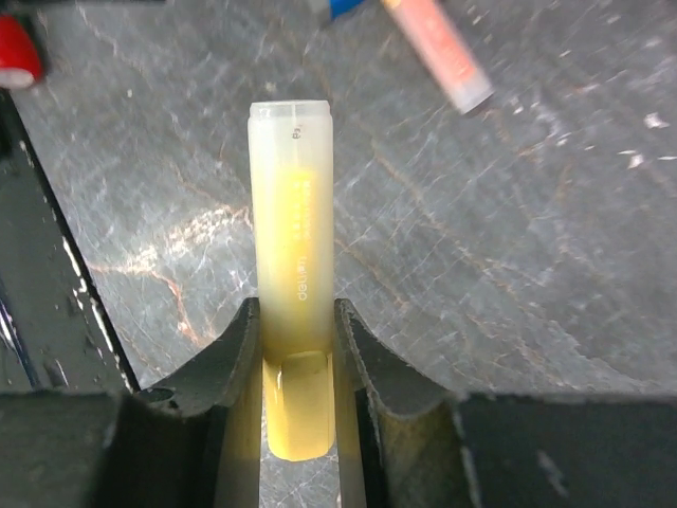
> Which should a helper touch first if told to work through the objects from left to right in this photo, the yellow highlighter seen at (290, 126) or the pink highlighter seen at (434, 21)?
the yellow highlighter
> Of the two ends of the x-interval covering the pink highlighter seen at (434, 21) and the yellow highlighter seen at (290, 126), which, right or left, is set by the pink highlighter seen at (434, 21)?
right
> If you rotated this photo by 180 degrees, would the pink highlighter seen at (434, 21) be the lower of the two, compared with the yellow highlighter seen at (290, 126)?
yes
